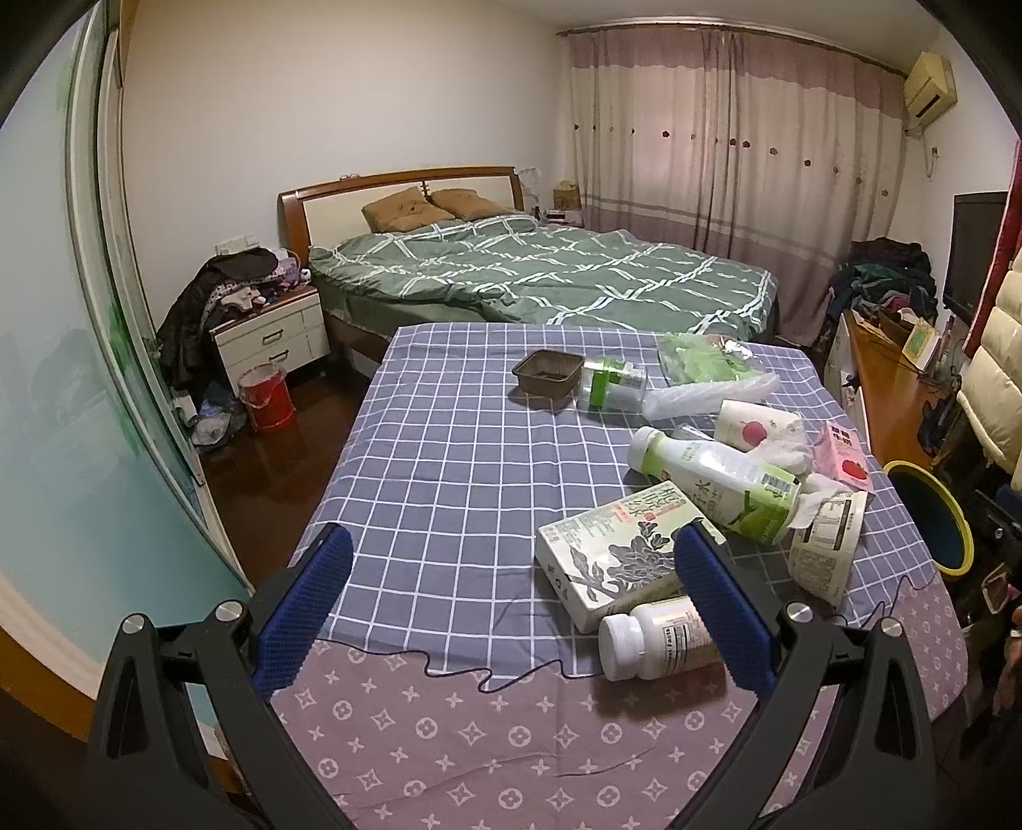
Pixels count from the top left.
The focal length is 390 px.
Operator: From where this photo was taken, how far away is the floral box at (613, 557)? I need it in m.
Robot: 0.231 m
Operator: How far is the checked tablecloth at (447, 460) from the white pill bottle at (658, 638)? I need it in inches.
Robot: 9.4 in
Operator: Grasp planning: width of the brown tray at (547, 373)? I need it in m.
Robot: 0.076 m
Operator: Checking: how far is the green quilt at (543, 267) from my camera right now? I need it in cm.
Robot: 155.0 cm
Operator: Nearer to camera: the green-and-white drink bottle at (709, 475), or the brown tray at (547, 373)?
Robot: the green-and-white drink bottle
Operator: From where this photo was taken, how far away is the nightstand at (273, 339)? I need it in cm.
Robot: 162.6 cm
